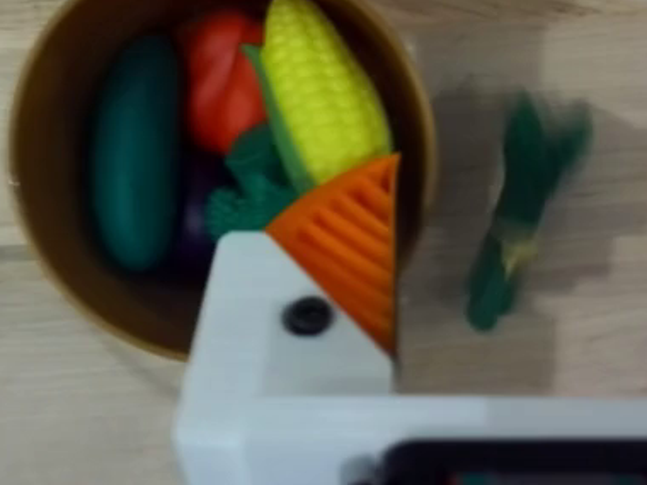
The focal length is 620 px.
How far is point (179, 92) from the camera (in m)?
0.222
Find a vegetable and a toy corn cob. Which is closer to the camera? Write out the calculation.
Vegetable: pixel (520, 213), depth ≈ 27.4 cm
Toy corn cob: pixel (320, 85), depth ≈ 19.2 cm
Depths: 19.2 < 27.4
Closer to the camera: toy corn cob
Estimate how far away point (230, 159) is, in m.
0.210
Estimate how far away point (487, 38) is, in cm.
28.3
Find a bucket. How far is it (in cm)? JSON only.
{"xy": [43, 145], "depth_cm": 20.4}
